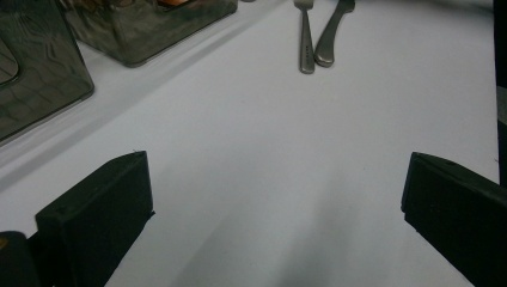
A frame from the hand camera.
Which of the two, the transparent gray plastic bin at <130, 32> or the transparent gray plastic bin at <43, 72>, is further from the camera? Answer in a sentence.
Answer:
Out of the transparent gray plastic bin at <130, 32> and the transparent gray plastic bin at <43, 72>, the one further from the camera is the transparent gray plastic bin at <130, 32>.
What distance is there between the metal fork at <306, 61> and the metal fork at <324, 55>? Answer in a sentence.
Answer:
From the metal fork at <306, 61> to the metal fork at <324, 55> it is 1.9 cm.
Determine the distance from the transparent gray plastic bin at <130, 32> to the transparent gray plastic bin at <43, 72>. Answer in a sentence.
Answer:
The distance of the transparent gray plastic bin at <130, 32> from the transparent gray plastic bin at <43, 72> is about 6.4 cm.
